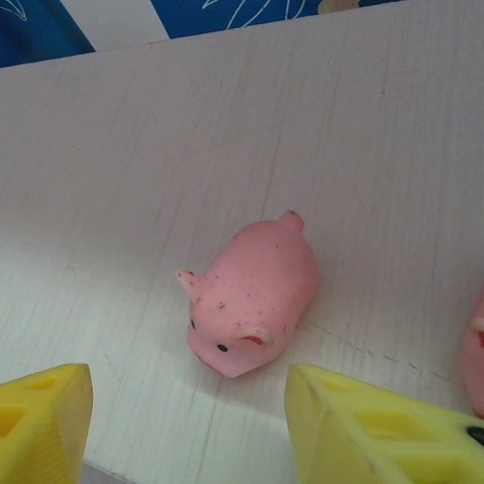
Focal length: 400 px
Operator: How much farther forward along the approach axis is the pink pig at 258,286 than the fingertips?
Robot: 0.8 inches from the fingertips.
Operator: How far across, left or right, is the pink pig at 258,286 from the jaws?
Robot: Just about 0.7 inches right.
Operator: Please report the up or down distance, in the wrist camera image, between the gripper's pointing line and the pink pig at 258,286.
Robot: Shift 0.6 inches up to line up.
